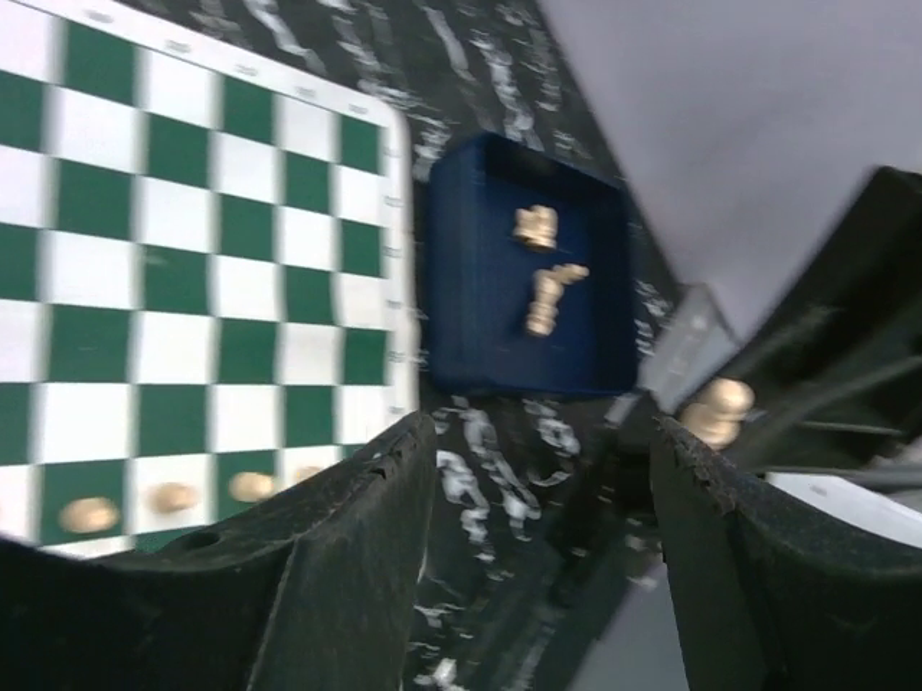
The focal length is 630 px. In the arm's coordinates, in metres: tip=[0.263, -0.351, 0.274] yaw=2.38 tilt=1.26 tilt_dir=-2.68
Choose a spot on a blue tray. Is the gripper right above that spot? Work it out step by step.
Blue tray: pixel (468, 259)
Where the gripper would land: (182, 463)
Offset right in the picture: about 0.141 m
Offset up in the picture: about 0.139 m
Picture right, in the arm's axes = (cos(yaw), sin(yaw)) = (cos(2.38), sin(2.38)) = (-0.724, 0.690)
Picture up, in the arm's axes = (-sin(yaw), cos(yaw)) = (-0.690, -0.724)
Move = offset right * picture right + offset up * picture up = 0.141 * (-0.724, 0.690) + 0.139 * (-0.690, -0.724) = (-0.198, -0.003) m
New position = tip + move = (0.263, -0.351) + (-0.198, -0.003) = (0.065, -0.354) m
Distance to move = sqrt((-0.198)^2 + (-0.003)^2) = 0.198 m
Lined up (within 0.02 m)? 0.198 >= 0.02, so no
